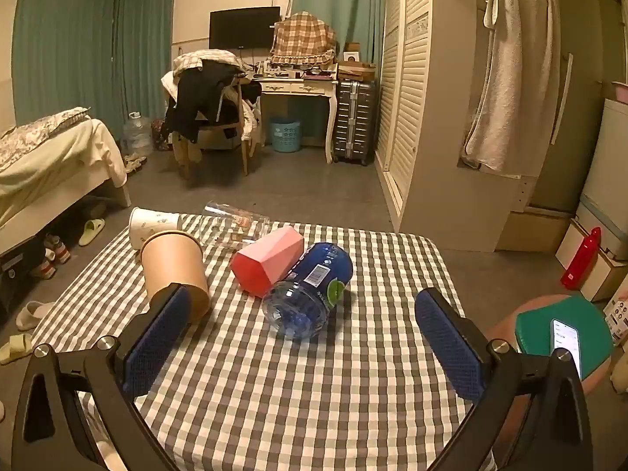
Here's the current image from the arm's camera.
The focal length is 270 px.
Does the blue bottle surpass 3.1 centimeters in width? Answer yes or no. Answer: yes
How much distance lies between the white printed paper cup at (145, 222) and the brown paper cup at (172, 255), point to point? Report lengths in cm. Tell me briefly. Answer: That's roughly 13.6 centimeters.
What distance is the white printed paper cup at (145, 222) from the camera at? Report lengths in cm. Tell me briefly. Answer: About 37.1 centimeters.
